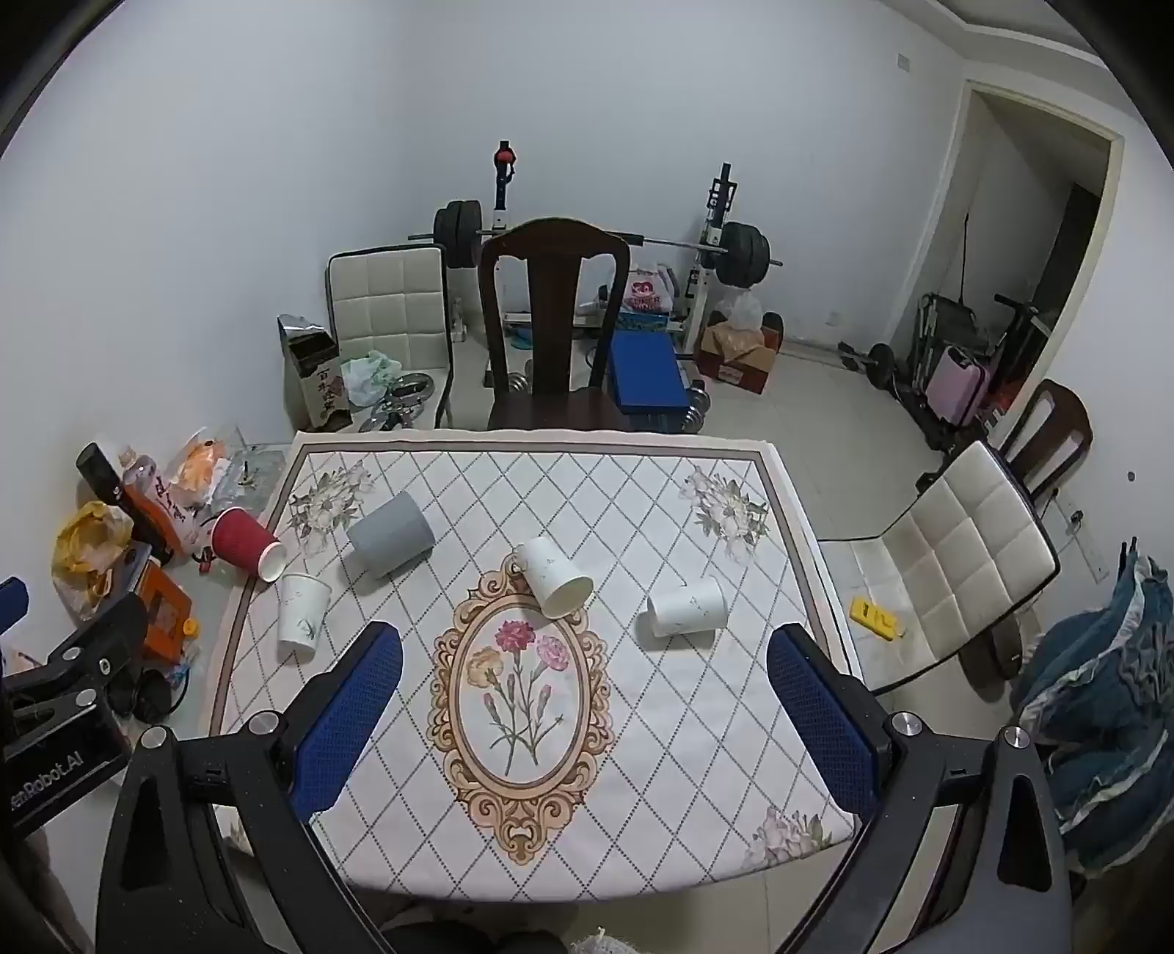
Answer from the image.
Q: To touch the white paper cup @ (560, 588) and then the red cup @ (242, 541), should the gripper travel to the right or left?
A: left
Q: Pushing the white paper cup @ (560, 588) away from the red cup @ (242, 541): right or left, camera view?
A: right
